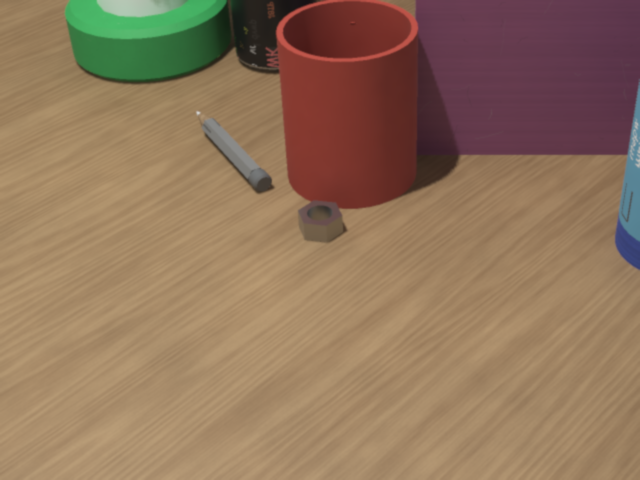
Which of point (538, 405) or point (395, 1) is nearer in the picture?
point (538, 405)

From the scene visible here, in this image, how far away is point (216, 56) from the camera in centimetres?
64.2

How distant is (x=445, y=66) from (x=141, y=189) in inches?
6.64

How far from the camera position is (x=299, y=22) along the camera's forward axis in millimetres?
510

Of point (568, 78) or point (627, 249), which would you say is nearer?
point (627, 249)

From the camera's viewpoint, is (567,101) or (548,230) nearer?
(548,230)

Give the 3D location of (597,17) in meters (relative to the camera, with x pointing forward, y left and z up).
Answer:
(0.495, -0.133, 0.107)

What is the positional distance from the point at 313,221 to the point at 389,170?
0.048m

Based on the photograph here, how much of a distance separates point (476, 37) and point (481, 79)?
2.4 cm

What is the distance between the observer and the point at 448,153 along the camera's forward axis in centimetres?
54.8

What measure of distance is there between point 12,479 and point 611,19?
1.115 ft

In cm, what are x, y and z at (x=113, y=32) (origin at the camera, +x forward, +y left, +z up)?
(61.0, 12.2, 12.3)

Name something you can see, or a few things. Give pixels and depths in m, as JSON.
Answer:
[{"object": "mug", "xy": [349, 101], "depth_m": 0.476}]

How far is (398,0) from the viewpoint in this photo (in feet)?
2.313

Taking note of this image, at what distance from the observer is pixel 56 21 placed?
27.72 inches

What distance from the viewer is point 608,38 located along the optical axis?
50.1 centimetres

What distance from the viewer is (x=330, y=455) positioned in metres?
0.388

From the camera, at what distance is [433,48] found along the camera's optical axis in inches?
20.14
